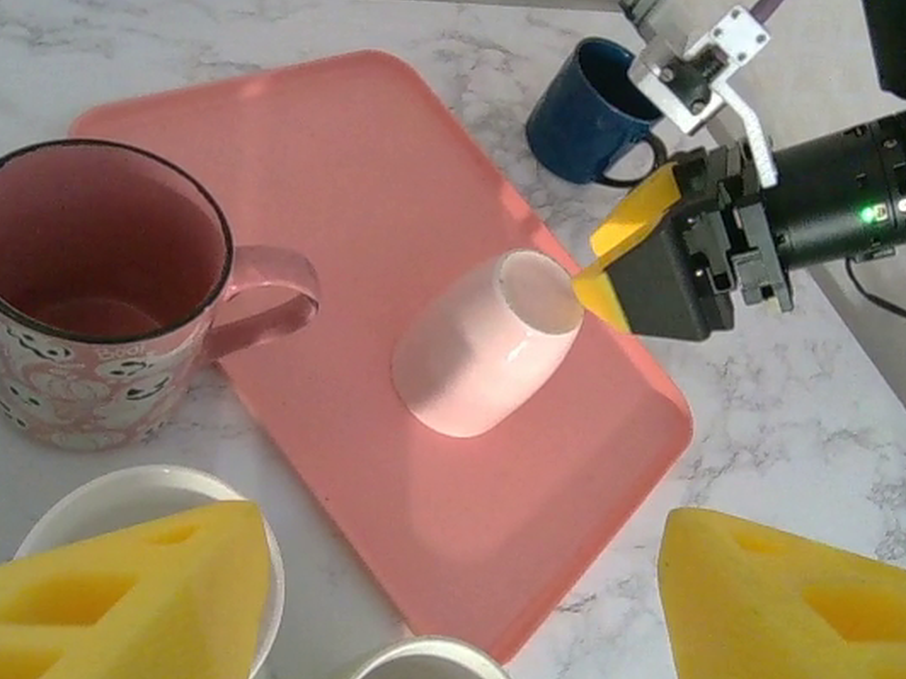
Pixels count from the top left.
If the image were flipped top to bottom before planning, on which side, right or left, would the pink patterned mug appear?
Left
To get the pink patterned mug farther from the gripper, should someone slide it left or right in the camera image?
Left
